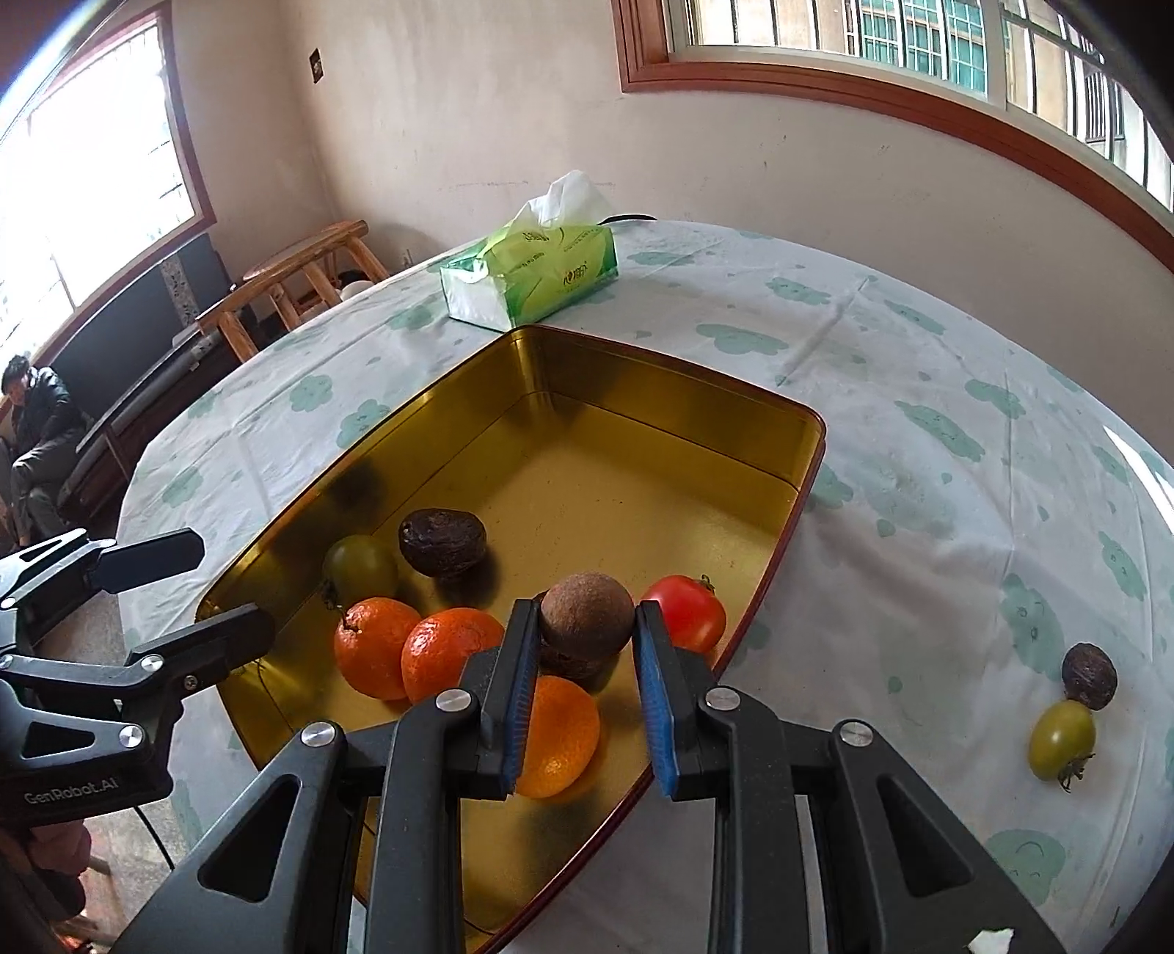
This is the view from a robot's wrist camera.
Query: In the frame, is the green tomato at pixel (360, 568) to the right or to the left of the red tomato at pixel (695, 614)?
A) right B) left
Result: B
Query: I need the red tomato at pixel (695, 614) at the dark wrinkled fruit at pixel (442, 541). Do I move it left or right in the picture?
A) left B) right
Result: A
Query: Along the camera's axes, how far is it from the small brown round fruit at pixel (588, 614) to the dark wrinkled fruit at pixel (442, 541) in each of left/right, up/down and forward/back?
A) right by 5.8 cm / up by 0.9 cm / forward by 7.4 cm B) left by 5.8 cm / up by 0.9 cm / forward by 7.4 cm
Result: B
Query: Quick one: is the small brown round fruit at pixel (588, 614) closer to the lens than the green tomato at pixel (360, 568), or farther?
A) closer B) farther
Result: A
Query: Considering the gripper fingers open to 3.7 cm, is the small brown round fruit at pixel (588, 614) too wide to fit between them?
A) No B) Yes
Result: A
